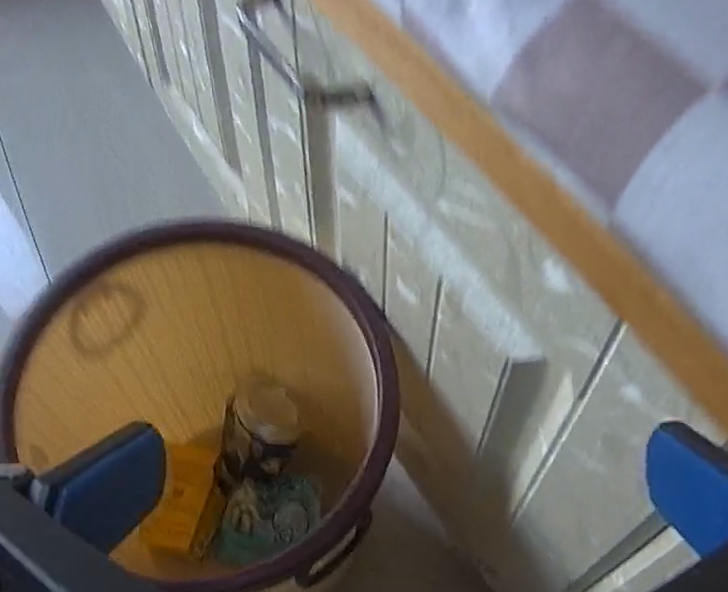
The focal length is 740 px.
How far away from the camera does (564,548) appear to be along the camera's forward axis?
37.0 centimetres

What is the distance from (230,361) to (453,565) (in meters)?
0.25

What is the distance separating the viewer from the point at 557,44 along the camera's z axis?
156 mm

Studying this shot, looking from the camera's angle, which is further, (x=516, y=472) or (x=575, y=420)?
(x=516, y=472)

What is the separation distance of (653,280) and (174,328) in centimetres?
45.2

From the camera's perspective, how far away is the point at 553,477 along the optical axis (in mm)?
341

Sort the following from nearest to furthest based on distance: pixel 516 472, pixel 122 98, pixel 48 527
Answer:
pixel 48 527 → pixel 516 472 → pixel 122 98

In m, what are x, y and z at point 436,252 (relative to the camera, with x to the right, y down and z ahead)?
(0.033, -0.020, 0.341)

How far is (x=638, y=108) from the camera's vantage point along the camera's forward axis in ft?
0.47

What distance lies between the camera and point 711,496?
0.10 m

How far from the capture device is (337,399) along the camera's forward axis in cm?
56.0

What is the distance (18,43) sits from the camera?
1018 millimetres

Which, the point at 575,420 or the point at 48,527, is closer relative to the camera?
the point at 48,527

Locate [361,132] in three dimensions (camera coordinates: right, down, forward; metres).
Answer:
(-0.002, -0.079, 0.356)

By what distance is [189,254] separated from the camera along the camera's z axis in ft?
1.62

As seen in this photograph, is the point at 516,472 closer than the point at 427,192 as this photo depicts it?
No

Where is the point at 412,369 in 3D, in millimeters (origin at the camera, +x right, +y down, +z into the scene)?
(29, 45, 449)

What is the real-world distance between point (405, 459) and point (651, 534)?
0.945 ft

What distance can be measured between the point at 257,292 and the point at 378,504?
0.770 ft

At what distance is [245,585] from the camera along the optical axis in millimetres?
358

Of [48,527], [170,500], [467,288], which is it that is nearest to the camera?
[48,527]

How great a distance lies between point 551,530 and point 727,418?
0.24 metres

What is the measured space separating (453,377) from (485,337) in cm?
6.3
